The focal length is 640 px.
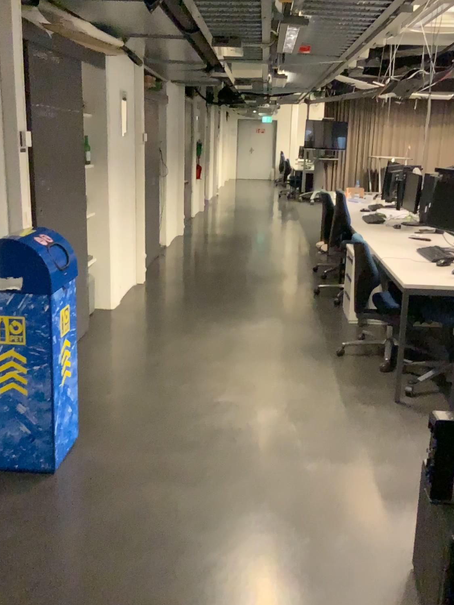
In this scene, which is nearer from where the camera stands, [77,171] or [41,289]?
[41,289]

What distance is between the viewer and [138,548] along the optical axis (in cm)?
245

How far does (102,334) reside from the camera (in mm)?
4953

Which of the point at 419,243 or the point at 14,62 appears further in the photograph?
the point at 419,243

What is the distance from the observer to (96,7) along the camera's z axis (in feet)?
12.0

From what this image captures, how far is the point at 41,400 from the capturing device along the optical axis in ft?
9.52

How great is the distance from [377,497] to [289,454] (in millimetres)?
506

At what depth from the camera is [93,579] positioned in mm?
2281

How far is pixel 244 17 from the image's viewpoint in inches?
125

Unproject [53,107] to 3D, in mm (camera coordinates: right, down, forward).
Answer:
(-1073, -1207, 3956)

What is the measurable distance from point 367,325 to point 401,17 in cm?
240

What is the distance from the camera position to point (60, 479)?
292 centimetres

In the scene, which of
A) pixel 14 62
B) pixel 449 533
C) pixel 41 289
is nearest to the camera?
pixel 449 533

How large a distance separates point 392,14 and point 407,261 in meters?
1.67

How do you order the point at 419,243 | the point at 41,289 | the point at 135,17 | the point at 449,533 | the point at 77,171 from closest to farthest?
the point at 449,533 < the point at 41,289 < the point at 135,17 < the point at 77,171 < the point at 419,243

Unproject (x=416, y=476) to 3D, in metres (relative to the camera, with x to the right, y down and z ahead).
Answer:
(0.88, 0.80, 3.01)

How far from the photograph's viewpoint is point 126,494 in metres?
2.81

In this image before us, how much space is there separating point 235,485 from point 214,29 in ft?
8.04

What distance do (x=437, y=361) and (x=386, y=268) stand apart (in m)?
0.71

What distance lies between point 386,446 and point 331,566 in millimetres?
1053

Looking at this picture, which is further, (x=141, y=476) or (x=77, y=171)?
(x=77, y=171)

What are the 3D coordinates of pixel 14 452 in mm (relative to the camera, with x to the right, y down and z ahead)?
(-965, 679, 2952)

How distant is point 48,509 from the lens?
8.80 feet
